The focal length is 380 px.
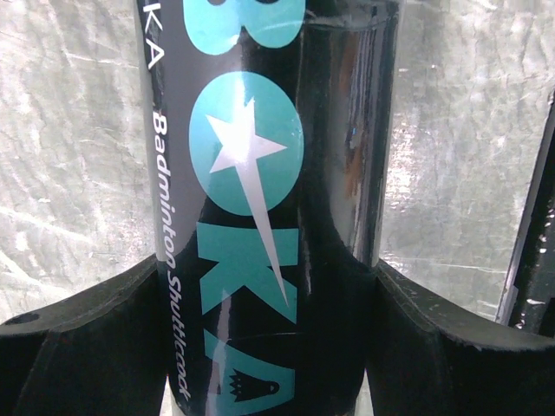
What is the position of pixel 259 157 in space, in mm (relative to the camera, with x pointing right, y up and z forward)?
(-4, 10, 77)

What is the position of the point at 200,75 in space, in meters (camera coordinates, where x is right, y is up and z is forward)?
(-0.015, 0.026, 0.074)

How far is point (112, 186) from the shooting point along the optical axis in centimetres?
15.8

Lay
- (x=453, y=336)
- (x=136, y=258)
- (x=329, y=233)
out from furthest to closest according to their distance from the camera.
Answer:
(x=136, y=258) → (x=329, y=233) → (x=453, y=336)

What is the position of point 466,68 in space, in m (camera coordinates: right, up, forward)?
(0.072, 0.053, 0.140)

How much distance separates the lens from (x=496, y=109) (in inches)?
5.68

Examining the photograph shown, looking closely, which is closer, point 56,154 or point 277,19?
point 277,19

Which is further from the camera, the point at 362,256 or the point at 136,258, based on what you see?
the point at 136,258

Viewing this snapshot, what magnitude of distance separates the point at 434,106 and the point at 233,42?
0.10m

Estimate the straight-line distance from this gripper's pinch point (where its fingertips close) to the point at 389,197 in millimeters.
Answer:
54

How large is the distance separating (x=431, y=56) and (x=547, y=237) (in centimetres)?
9.3

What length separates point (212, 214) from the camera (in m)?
0.08

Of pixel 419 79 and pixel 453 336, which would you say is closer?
pixel 453 336

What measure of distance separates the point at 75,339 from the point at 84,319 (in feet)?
0.04

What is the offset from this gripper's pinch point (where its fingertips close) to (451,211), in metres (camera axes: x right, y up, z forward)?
(0.076, 0.017, 0.007)

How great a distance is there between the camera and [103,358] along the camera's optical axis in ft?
0.24

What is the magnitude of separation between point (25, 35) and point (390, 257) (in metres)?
0.17

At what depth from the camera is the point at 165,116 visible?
0.259ft

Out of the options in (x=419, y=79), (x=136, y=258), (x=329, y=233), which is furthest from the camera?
(x=136, y=258)

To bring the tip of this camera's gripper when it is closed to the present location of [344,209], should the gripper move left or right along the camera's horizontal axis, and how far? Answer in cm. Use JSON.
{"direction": "right", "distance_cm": 1.7}

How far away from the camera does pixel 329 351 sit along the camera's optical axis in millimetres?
93

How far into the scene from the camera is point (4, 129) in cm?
15.3

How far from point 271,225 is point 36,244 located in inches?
5.37

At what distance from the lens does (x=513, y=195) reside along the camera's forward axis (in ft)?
0.50

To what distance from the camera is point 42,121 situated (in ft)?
0.50

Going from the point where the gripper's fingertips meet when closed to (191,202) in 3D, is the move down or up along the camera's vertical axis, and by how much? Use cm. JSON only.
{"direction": "up", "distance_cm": 2.0}
